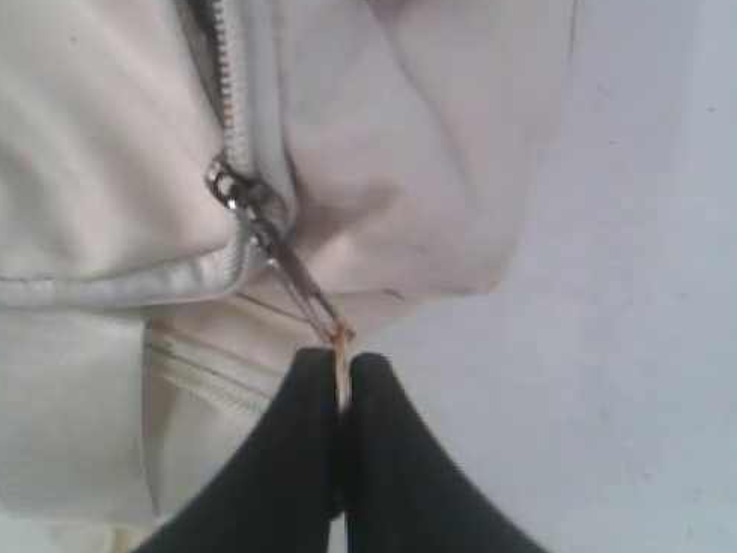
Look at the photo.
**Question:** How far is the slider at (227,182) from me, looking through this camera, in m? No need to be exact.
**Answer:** 0.14 meters

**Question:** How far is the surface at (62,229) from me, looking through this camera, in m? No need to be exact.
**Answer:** 0.15 meters

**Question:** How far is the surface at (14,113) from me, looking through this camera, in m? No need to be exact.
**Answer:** 0.15 meters

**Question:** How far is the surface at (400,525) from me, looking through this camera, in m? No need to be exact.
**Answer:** 0.07 meters

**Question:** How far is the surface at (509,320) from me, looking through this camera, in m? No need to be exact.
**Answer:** 0.27 meters

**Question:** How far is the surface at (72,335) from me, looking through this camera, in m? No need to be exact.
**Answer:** 0.17 meters

